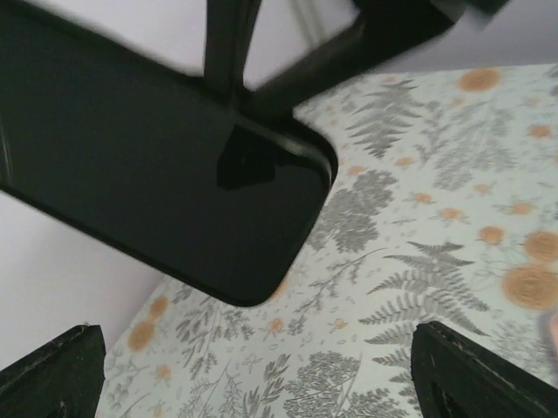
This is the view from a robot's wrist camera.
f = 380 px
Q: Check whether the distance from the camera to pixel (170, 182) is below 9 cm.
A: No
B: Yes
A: A
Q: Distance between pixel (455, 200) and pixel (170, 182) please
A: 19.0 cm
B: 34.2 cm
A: B
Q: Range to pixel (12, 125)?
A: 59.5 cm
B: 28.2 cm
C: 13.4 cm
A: C
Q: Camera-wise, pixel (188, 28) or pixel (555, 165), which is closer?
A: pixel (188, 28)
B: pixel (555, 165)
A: B
